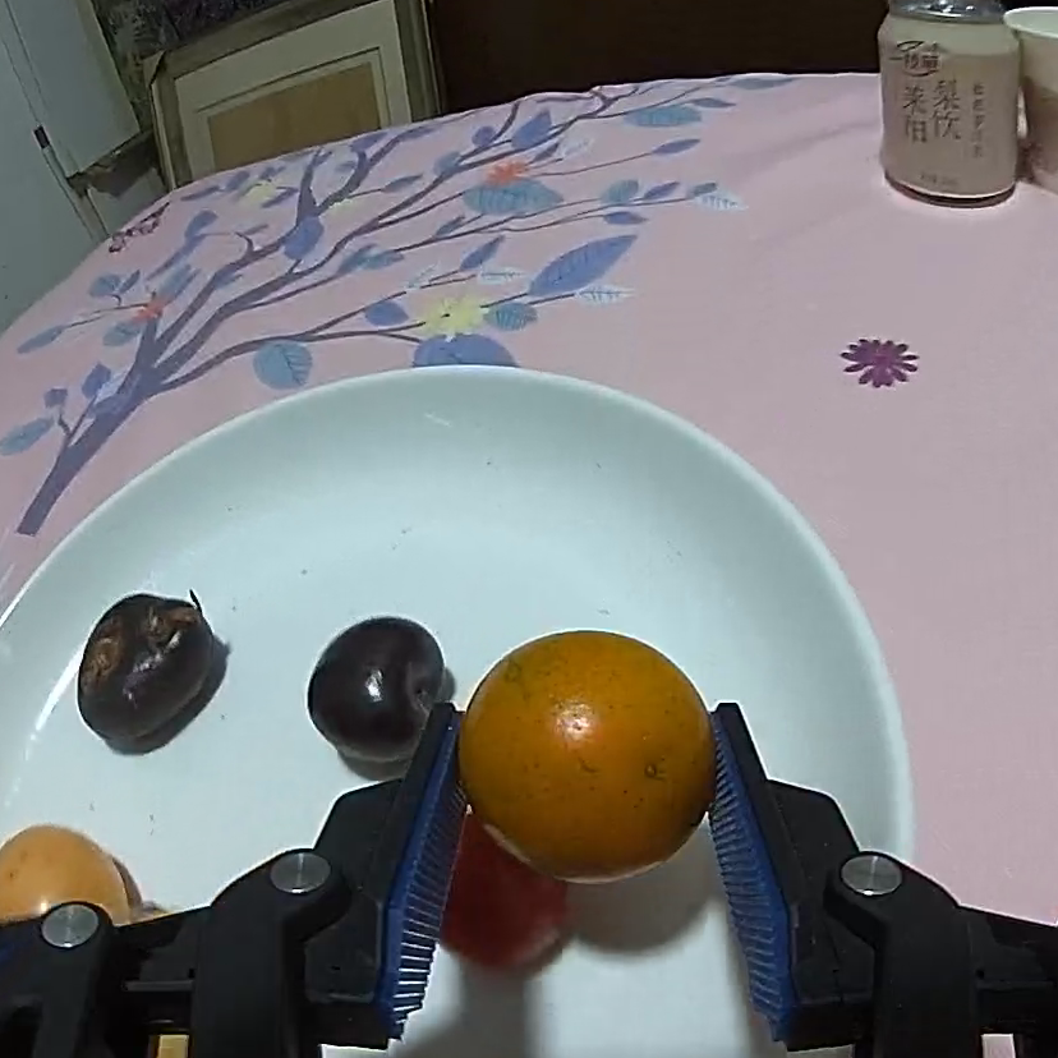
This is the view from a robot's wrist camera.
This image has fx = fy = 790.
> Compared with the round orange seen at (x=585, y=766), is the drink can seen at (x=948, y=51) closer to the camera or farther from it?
farther
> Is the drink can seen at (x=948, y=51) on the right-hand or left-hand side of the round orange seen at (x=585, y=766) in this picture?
right
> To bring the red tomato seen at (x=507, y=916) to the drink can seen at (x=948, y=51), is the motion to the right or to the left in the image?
right
